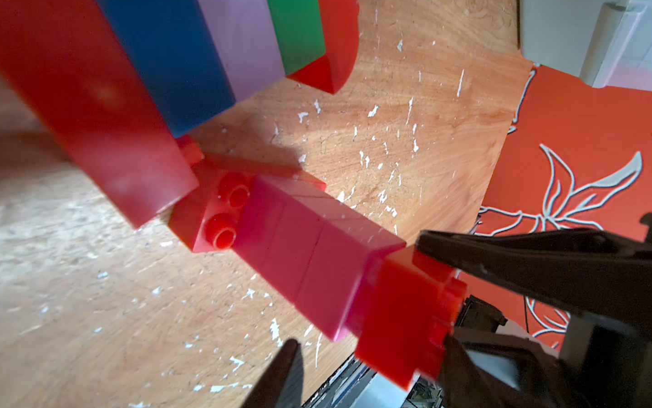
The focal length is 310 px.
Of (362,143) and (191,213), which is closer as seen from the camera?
(191,213)

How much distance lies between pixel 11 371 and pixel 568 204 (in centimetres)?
79.5

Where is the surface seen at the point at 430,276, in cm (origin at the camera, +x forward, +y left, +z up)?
(9.0, -3.2, -2.0)

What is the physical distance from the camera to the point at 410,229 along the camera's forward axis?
0.335 metres

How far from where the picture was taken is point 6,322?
0.103 meters

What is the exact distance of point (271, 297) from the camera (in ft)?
0.636

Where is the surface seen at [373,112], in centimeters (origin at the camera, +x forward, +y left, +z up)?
(18.8, -3.1, 5.5)

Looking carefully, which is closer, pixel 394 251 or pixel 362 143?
pixel 394 251

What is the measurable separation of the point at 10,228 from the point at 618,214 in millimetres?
819

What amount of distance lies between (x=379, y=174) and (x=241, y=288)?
0.119m

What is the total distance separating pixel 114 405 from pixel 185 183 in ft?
0.369

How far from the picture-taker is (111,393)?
0.141 m

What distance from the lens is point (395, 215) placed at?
28.3 cm

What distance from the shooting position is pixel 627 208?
0.542m

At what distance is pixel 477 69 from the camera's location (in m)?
0.288

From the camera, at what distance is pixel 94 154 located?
0.071 metres

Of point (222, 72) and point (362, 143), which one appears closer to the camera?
point (222, 72)
